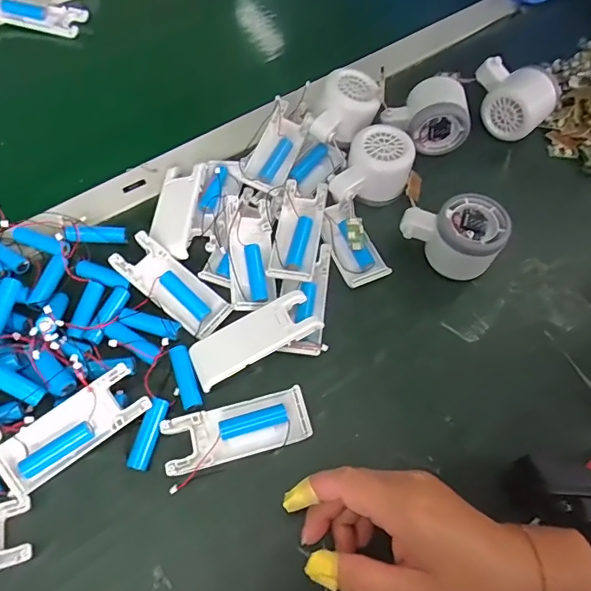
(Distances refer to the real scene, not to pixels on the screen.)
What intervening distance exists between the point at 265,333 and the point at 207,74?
0.42 m

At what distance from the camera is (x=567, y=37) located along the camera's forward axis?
1.924ft

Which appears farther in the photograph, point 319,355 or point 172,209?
point 172,209

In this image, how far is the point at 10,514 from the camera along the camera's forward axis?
1.007 ft

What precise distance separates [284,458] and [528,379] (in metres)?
0.21

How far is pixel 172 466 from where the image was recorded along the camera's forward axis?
0.32 meters

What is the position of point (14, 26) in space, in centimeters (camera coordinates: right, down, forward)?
(-33.6, -32.1, 54.4)

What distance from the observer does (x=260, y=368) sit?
0.36m

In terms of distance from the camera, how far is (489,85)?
1.528 ft

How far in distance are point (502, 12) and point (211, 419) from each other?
2.067ft

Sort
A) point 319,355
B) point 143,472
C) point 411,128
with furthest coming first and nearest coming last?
point 411,128 → point 319,355 → point 143,472

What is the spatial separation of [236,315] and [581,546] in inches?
10.92

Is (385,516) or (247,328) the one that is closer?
(385,516)

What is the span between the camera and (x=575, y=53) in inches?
22.31

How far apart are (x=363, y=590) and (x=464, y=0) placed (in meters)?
0.69

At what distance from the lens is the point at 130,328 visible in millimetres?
370

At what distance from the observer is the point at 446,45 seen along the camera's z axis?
0.58 m

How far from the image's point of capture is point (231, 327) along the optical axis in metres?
0.37

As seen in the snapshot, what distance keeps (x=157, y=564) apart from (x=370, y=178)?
1.136 feet

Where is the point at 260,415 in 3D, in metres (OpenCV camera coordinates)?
(-0.026, 0.088, 0.335)

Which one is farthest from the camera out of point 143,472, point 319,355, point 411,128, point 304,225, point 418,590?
point 411,128

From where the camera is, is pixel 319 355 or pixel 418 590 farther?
pixel 319 355

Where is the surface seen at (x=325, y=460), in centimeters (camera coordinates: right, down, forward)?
(2.2, 12.1, 33.4)
